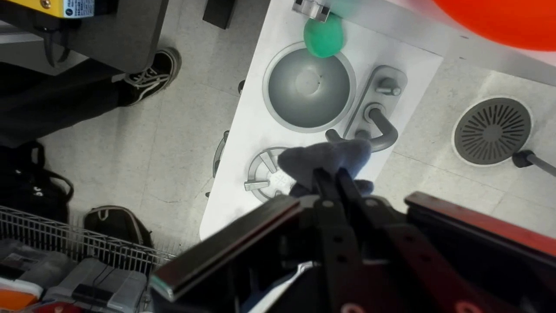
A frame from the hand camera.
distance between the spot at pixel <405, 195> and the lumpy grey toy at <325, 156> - 106.1 centimeters
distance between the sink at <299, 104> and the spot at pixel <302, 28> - 13.5 centimeters
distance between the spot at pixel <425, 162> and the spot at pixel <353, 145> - 101.2 centimeters
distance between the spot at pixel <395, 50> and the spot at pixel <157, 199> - 98.0 centimeters
